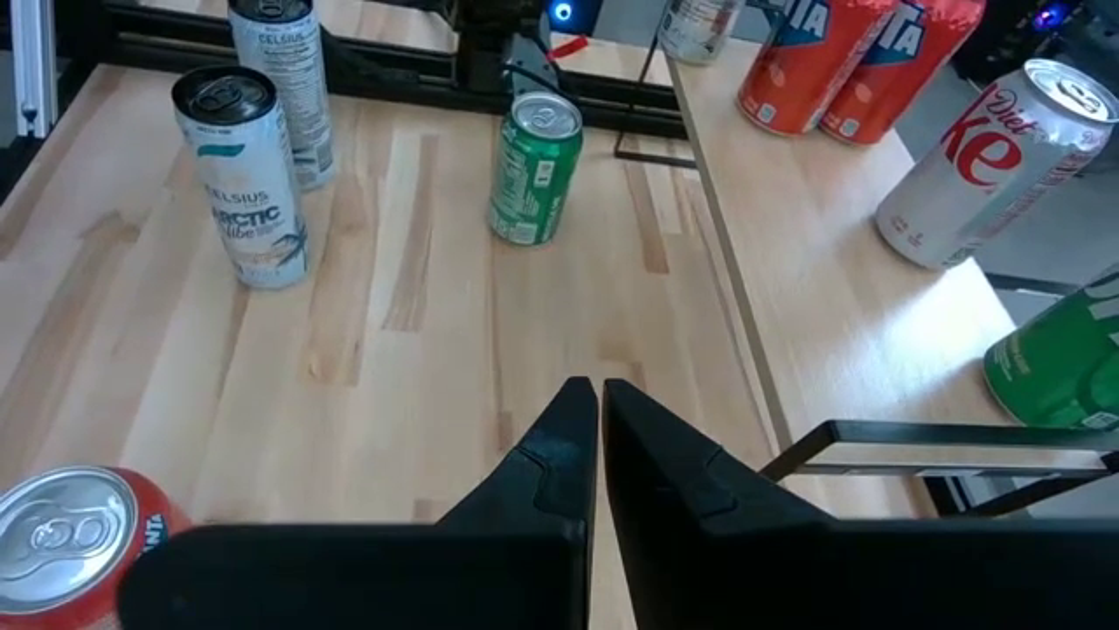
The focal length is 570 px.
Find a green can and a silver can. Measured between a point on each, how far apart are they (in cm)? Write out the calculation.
Green can: at (542, 128), depth ≈ 42.1 cm
Silver can: at (693, 28), depth ≈ 45.9 cm
Offset in the image plane ≈ 15.4 cm
Depth offset = 45.9 - 42.1 = 3.8 cm
Distance = √(offset in the image plane² + depth offset²) = √(15.4² + 3.8²) = 15.9 cm
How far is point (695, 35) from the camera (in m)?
0.461
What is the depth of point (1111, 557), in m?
0.035
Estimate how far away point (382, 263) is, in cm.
47.0
